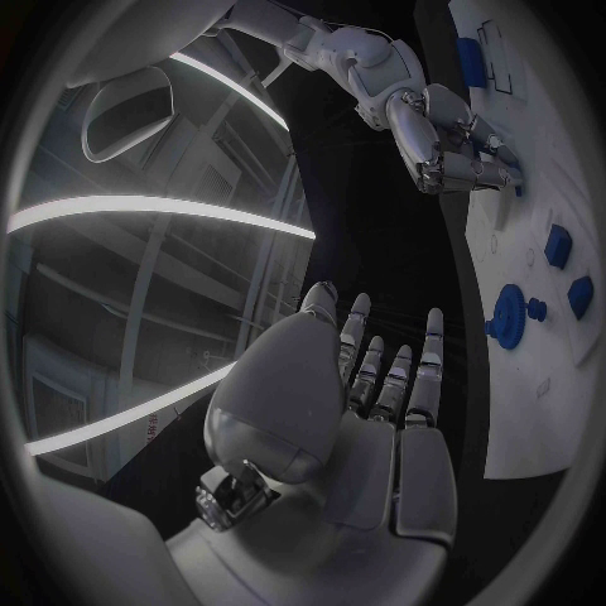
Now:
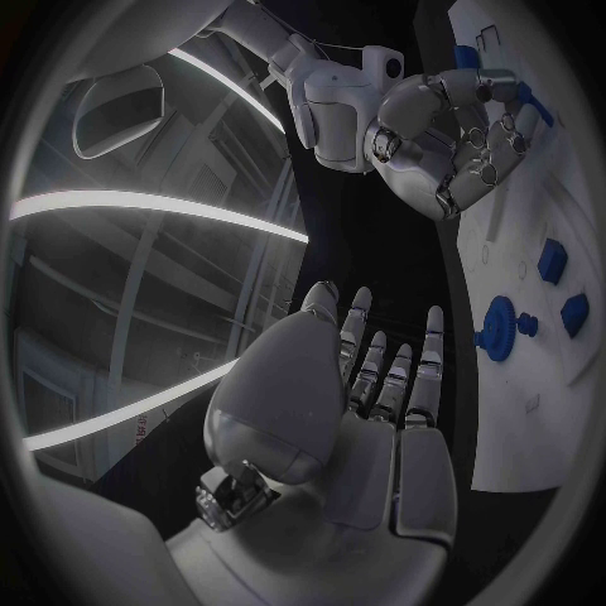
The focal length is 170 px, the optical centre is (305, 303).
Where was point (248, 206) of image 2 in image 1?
[253, 205]
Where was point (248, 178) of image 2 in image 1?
[253, 177]
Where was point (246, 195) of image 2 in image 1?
[252, 193]
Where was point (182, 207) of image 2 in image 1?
[188, 208]
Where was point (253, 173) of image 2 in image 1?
[257, 172]
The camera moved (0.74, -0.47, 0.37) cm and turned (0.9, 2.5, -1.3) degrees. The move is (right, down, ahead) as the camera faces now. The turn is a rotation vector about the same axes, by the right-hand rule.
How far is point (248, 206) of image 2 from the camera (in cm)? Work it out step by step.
Match in image 1: (253, 205)
Lens distortion: too large to triangulate
Depth by eye ≈ 235.1 cm
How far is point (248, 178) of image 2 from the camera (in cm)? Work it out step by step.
Match in image 1: (253, 177)
Lens distortion: too large to triangulate
Depth by eye ≈ 229.7 cm
